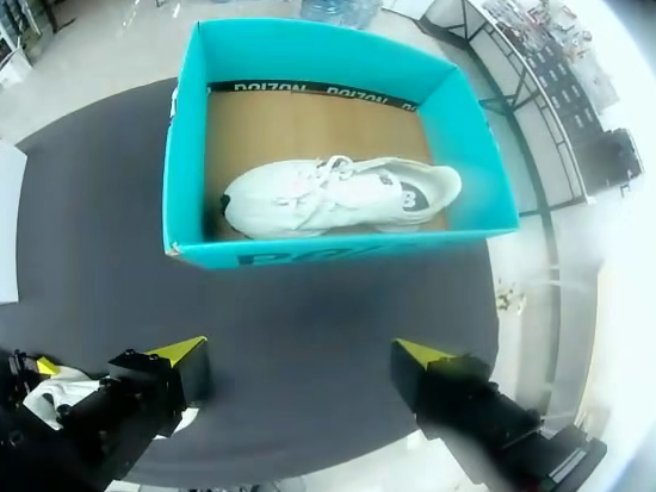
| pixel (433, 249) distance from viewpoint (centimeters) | 41 |
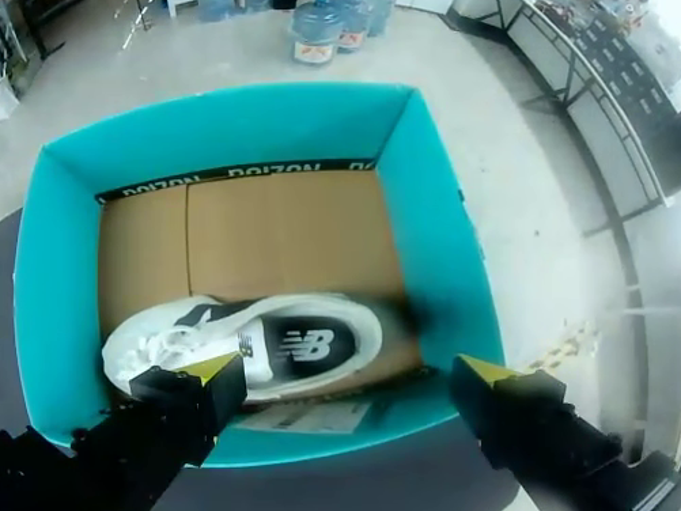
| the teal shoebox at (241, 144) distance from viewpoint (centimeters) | 28 |
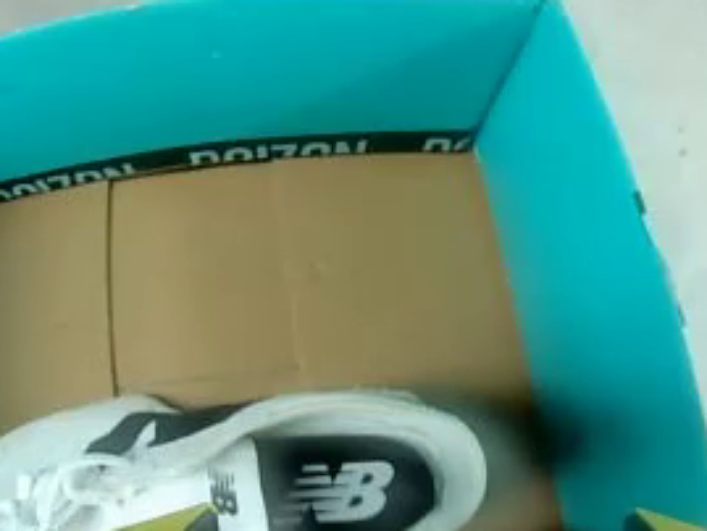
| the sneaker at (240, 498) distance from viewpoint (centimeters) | 21 |
